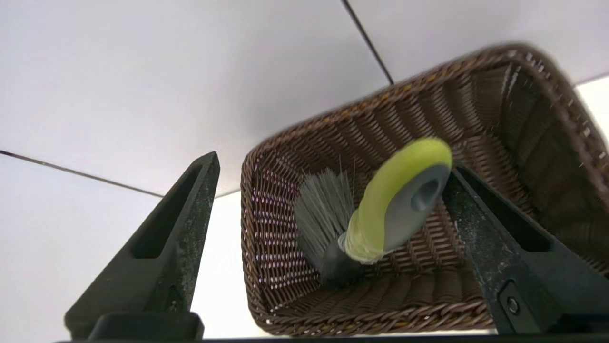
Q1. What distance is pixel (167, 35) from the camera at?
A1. About 22.7 cm.

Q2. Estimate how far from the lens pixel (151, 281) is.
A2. About 6.9 cm.

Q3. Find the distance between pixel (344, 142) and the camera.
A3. About 33.5 cm.

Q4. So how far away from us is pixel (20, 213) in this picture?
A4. About 35.5 cm.

